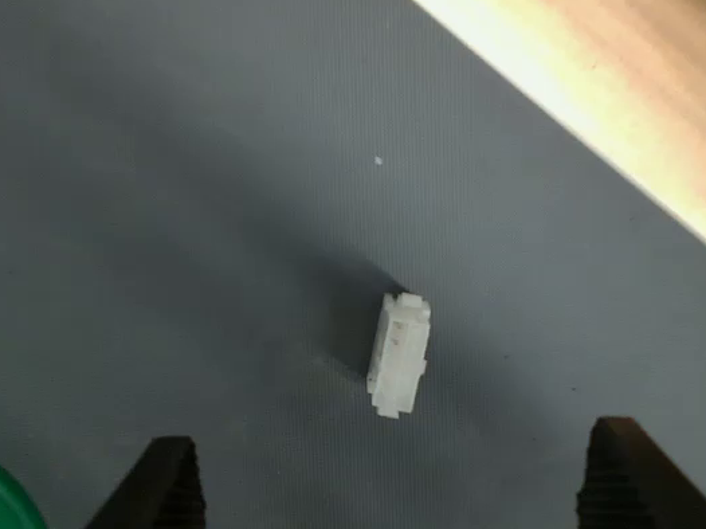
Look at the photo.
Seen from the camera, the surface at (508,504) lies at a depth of 22.6cm.
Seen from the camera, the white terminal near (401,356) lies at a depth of 20.0cm.
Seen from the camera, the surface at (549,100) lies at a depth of 21.2cm.
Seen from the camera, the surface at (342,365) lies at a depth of 22.3cm.
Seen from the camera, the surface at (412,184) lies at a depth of 21.6cm.
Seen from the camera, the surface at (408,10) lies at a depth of 21.1cm.
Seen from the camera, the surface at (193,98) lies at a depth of 21.6cm.
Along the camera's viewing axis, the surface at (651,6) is 20.7cm out.
